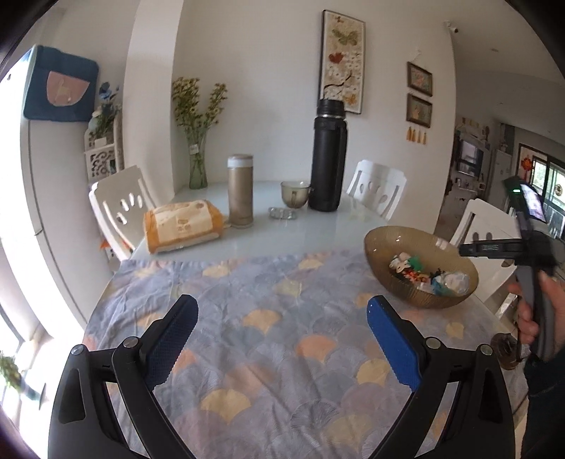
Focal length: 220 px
which farther the point at x=202, y=91 or the point at x=297, y=129 = point at x=297, y=129
the point at x=302, y=294 camera depth (centimeters) = 37
more distant: the point at x=458, y=166 or the point at x=183, y=313 = point at x=458, y=166
camera-to-point at x=277, y=119 distance (centimeters) = 98
camera-to-point at x=165, y=355 distance (centimeters) = 7
